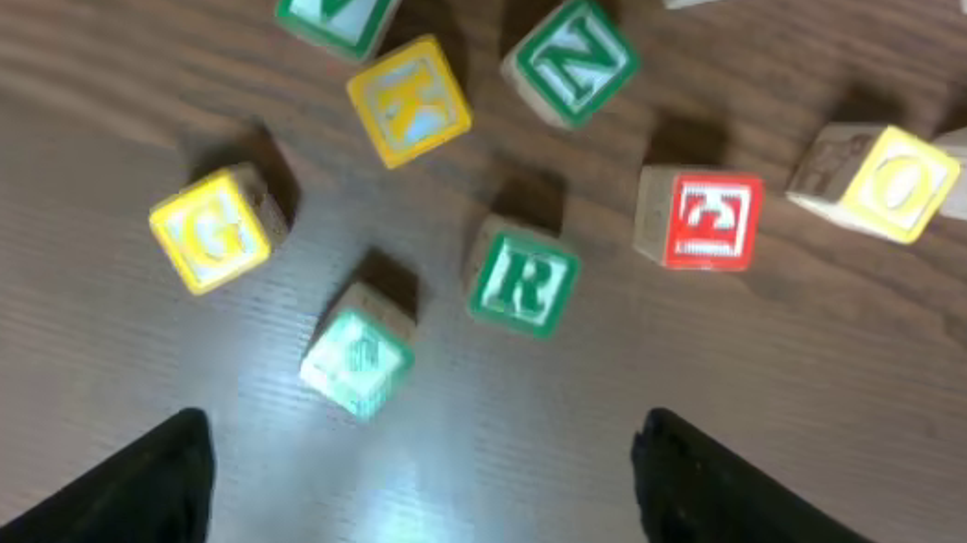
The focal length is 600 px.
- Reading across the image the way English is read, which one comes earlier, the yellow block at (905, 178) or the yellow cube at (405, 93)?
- the yellow cube
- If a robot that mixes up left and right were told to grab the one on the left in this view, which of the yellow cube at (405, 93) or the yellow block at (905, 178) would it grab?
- the yellow block
